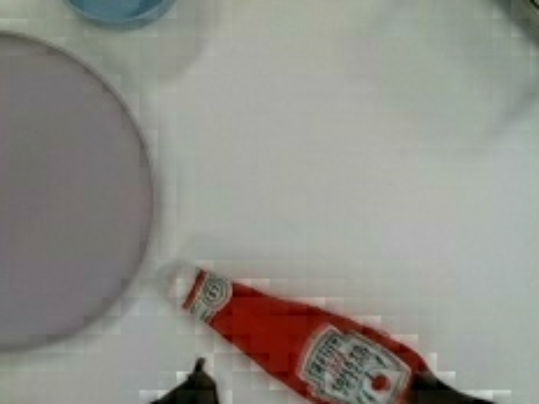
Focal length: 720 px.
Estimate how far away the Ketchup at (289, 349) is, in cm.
54.2
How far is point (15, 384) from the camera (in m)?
0.56
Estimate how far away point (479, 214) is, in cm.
57.8
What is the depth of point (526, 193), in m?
0.58
